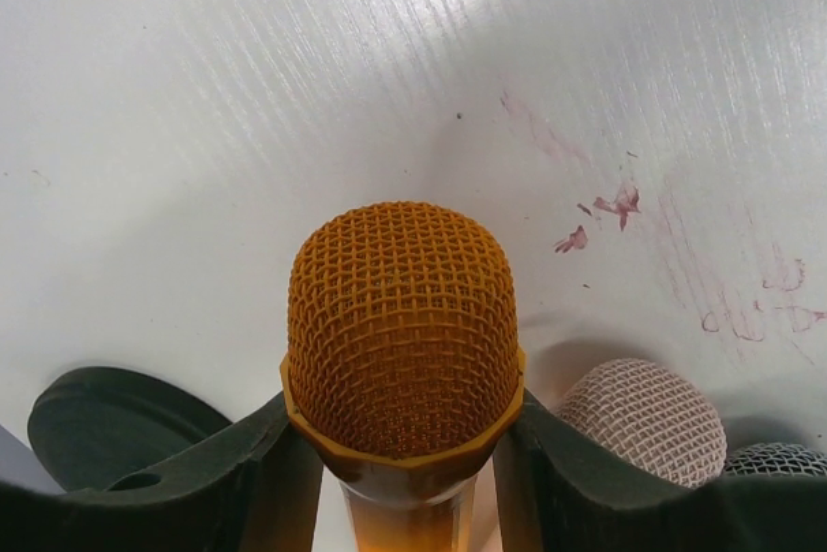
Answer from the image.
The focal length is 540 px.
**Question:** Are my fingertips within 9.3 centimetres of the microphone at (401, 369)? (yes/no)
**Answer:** yes

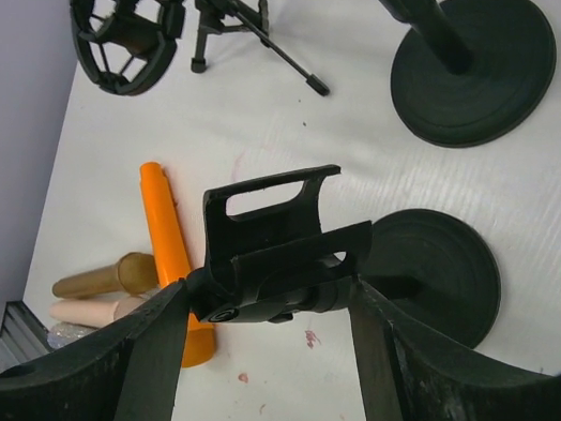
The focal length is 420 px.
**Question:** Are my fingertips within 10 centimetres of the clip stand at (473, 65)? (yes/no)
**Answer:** no

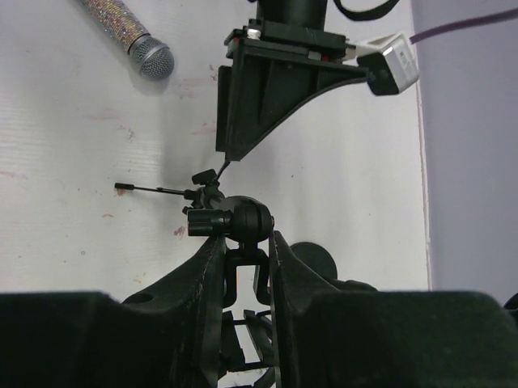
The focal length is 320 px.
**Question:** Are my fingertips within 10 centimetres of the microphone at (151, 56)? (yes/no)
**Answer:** no

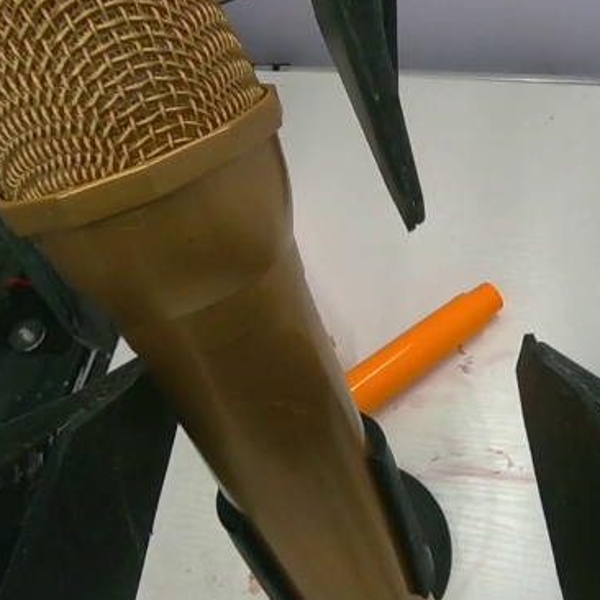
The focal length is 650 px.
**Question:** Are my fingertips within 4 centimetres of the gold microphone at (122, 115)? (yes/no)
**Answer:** no

